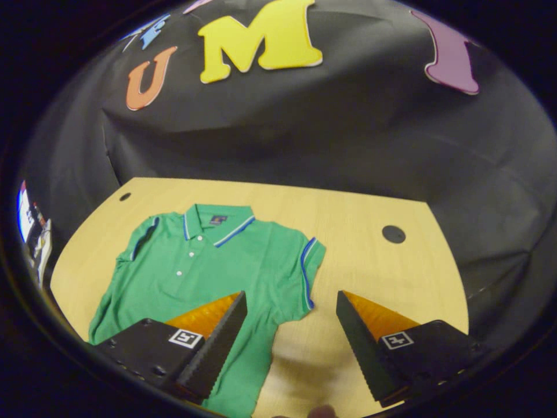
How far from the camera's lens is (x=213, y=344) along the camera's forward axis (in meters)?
0.07

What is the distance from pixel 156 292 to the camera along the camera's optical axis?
0.23m

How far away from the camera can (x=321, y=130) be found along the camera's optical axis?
38.9 centimetres

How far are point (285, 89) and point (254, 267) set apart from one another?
0.42 metres

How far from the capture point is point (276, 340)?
181 mm

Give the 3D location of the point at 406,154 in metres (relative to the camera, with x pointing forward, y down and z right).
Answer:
(0.345, -0.150, 0.297)

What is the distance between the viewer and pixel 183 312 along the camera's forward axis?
0.21m

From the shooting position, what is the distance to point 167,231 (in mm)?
365

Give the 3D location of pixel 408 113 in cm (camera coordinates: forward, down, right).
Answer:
(27.6, -23.7, 27.1)

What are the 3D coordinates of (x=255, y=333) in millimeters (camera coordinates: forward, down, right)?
(190, 183, -34)

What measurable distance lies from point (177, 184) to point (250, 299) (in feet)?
1.64

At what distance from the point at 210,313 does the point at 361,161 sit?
447 mm

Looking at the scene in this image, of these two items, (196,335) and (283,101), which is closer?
(196,335)

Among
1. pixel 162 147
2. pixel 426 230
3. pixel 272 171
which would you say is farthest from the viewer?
pixel 162 147

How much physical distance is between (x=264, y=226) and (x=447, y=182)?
47.6 cm

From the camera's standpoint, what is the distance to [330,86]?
0.990ft

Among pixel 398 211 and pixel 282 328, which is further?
pixel 398 211

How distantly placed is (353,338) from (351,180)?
1.424ft

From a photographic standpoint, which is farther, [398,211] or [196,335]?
[398,211]

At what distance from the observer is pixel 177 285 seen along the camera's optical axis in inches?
9.94

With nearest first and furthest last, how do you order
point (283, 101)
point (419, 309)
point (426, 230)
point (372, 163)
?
1. point (419, 309)
2. point (426, 230)
3. point (283, 101)
4. point (372, 163)

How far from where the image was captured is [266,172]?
0.52 metres

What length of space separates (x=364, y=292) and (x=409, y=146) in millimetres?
367
